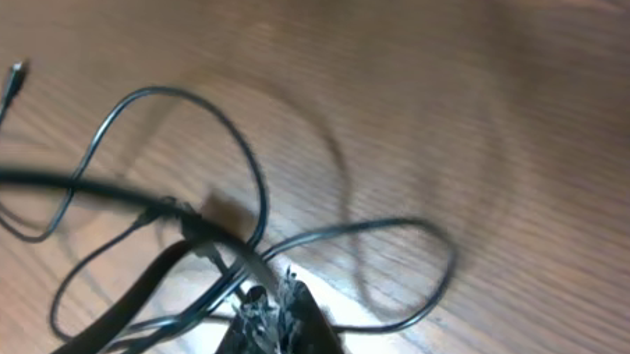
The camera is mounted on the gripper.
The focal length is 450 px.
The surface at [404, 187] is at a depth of 23.0 cm.
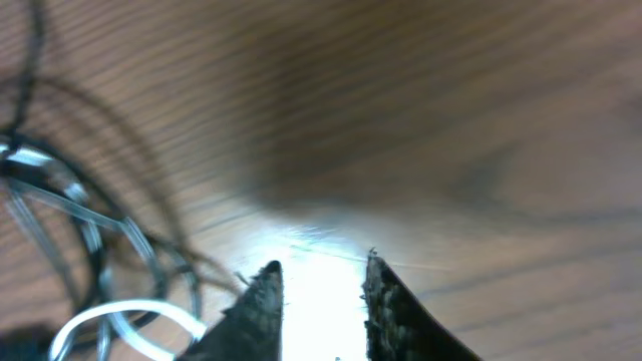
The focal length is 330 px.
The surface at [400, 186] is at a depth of 13.8 cm.
